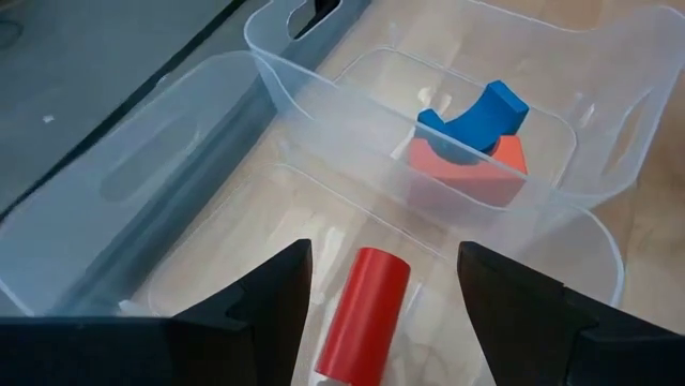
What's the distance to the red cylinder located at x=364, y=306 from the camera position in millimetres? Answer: Roughly 158 millimeters.
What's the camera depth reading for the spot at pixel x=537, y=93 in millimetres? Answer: Roughly 260 millimeters.
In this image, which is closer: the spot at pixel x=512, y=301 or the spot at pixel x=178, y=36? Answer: The spot at pixel x=512, y=301.
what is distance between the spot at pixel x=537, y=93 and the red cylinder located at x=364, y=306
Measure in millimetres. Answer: Roughly 213 millimeters.
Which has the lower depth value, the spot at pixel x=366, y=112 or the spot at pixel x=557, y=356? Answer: The spot at pixel x=557, y=356.
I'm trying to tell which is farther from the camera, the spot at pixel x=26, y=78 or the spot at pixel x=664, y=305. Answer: The spot at pixel x=26, y=78.
